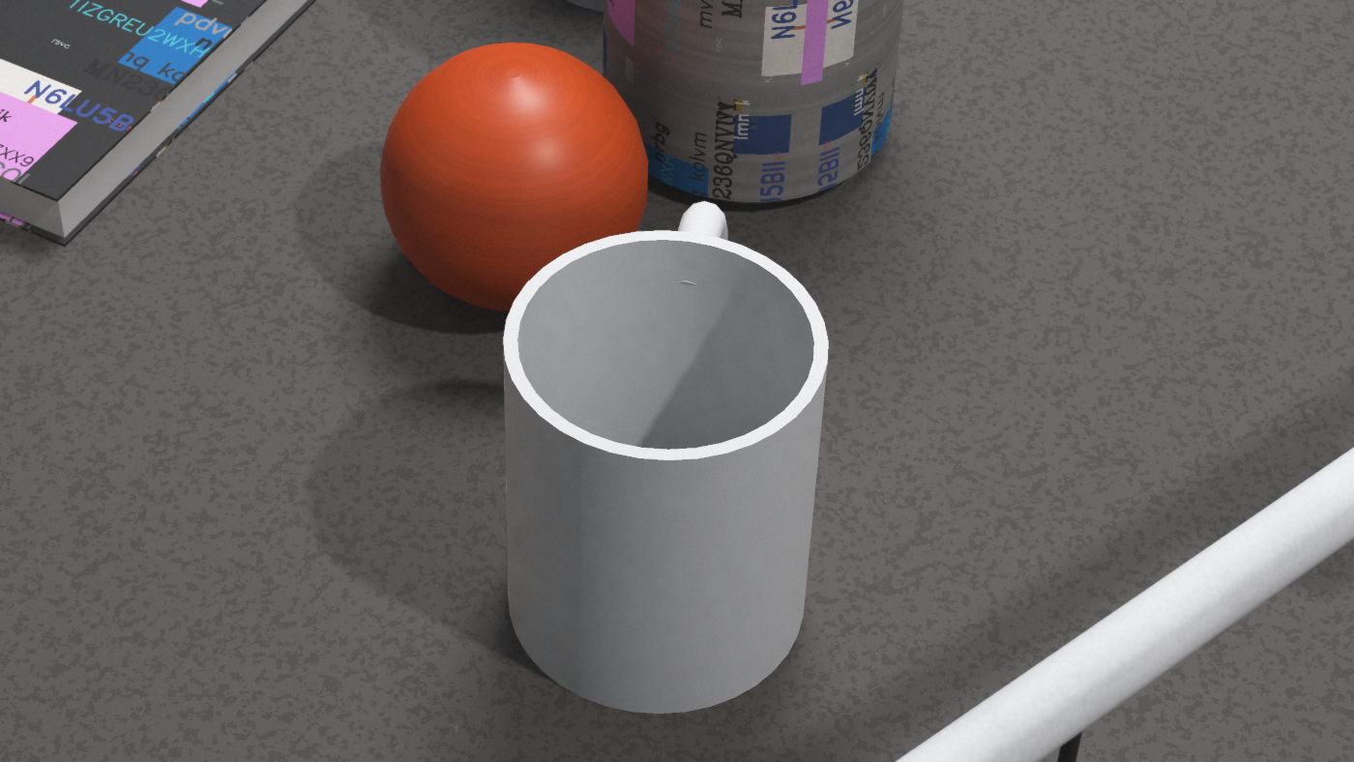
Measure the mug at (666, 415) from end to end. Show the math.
Actual size ≈ 10.7 cm
Opposite edges: (663, 230), (672, 711)
Size in pixels = √((672 - 663)² + (711 - 230)²) = 481 px
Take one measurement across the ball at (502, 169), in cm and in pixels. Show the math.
Actual size ≈ 6.5 cm
Opposite edges: (395, 237), (620, 96)
Size in pixels = √((620 - 395)² + (237 - 96)²) = 266 px
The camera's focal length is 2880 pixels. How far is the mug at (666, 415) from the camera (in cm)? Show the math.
Distance from the camera = focal length · actual size / size in pixels = 2880 · 10.7 / 481 = 64.1 cm
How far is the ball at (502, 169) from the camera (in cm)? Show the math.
Distance from the camera = focal length · actual size / size in pixels = 2880 · 6.5 / 266 = 70.4 cm
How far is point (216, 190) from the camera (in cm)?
75.9
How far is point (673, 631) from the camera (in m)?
0.622
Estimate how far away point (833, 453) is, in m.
0.700
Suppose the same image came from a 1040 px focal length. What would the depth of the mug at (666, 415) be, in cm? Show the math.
Distance from the camera = focal length · actual size / size in pixels = 1040 · 10.7 / 481 = 23.1 cm
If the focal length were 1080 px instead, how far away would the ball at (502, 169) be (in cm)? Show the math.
Distance from the camera = focal length · actual size / size in pixels = 1080 · 6.5 / 266 = 26.4 cm
